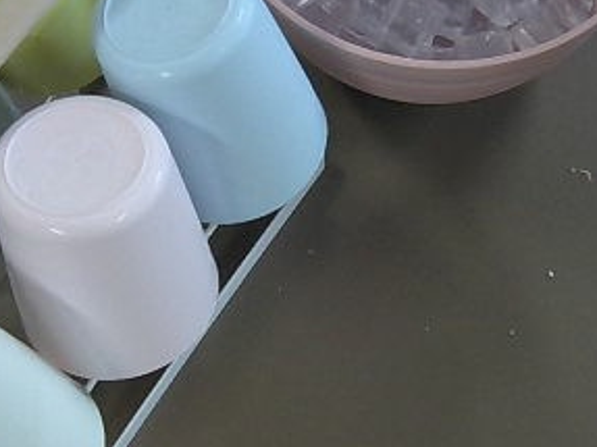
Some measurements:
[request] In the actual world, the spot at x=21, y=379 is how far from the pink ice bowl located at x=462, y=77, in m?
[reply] 0.221 metres
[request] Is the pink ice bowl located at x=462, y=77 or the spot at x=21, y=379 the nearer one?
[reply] the spot at x=21, y=379
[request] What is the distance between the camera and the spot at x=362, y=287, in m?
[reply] 0.456 metres
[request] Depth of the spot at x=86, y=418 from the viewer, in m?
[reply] 0.340 metres
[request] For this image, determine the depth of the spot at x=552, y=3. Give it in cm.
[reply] 45.3 centimetres
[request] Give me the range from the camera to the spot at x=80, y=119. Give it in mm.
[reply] 319 millimetres
